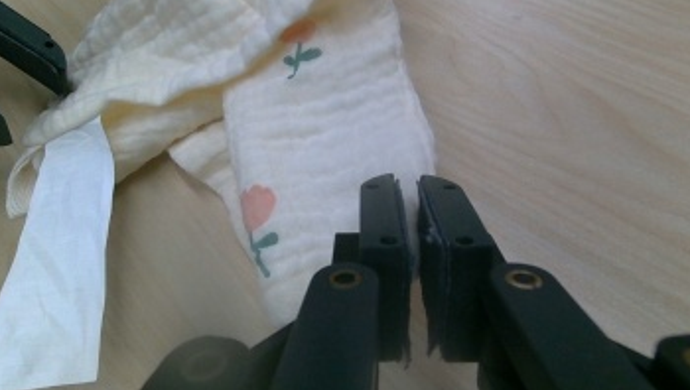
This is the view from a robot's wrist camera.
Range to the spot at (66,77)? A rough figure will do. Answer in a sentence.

Relative to the camera, the spot at (66,77) sits at a depth of 18 centimeters.

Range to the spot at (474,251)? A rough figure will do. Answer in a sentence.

Relative to the camera, the spot at (474,251) sits at a depth of 7 centimeters.

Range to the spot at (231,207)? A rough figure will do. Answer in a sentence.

Relative to the camera, the spot at (231,207) sits at a depth of 16 centimeters.

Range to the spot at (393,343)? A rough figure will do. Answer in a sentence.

Relative to the camera, the spot at (393,343) sits at a depth of 8 centimeters.

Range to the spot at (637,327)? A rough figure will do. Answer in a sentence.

Relative to the camera, the spot at (637,327) sits at a depth of 11 centimeters.

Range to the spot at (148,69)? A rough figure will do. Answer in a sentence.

Relative to the camera, the spot at (148,69) sits at a depth of 17 centimeters.

